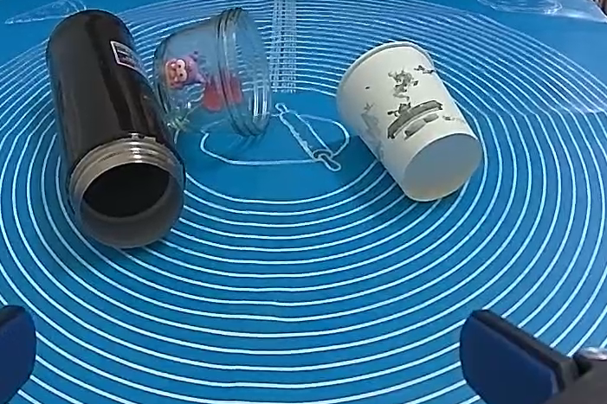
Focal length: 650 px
**Does the black bottle have a width smaller than 80 millimetres?**
yes

**Which side of the image would the white paper cup move toward on its way to the black bottle, the left or the right?**
left

